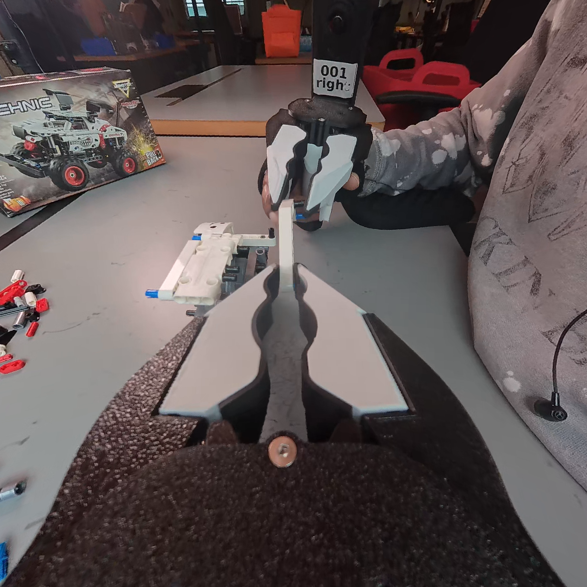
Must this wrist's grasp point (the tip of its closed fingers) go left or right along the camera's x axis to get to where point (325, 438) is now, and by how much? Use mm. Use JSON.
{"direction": "right", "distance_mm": 22}

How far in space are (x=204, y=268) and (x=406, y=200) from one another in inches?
12.16

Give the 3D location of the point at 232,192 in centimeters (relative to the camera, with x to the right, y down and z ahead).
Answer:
(-10.3, -17.1, 41.7)

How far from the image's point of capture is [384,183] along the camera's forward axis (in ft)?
1.084

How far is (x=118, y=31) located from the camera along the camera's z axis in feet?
7.278

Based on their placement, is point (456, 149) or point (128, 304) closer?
point (128, 304)

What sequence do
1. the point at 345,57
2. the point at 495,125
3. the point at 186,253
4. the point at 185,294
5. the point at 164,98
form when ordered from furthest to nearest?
1. the point at 164,98
2. the point at 495,125
3. the point at 345,57
4. the point at 186,253
5. the point at 185,294

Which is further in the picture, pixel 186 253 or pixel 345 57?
pixel 345 57

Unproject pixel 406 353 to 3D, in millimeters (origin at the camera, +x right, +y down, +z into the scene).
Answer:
(37, 20, 80)

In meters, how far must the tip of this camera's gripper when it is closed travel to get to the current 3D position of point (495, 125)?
0.322

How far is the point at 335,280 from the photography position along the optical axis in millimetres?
272

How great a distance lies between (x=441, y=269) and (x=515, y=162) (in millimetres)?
112

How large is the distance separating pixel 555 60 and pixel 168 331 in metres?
0.404

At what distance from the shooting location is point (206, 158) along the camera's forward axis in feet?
1.722

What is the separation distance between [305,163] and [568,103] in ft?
0.666

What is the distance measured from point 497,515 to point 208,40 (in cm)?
497.1

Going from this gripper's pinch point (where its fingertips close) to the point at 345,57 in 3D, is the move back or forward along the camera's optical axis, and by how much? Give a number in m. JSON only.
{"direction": "forward", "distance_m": 0.057}

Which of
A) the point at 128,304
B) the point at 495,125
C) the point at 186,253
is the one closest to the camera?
the point at 186,253

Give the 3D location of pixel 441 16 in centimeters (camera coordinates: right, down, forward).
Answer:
(213.9, -398.5, 354.9)

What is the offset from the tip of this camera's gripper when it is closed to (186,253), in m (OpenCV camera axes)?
(-0.071, -0.012, 0.011)

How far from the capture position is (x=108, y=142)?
1.359ft

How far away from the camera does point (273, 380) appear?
19.7 cm

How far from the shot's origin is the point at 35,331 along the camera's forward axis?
230 mm

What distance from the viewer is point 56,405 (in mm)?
186

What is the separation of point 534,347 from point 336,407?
185 mm

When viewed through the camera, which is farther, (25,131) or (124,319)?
(25,131)

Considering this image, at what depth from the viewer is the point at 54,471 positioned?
0.158m
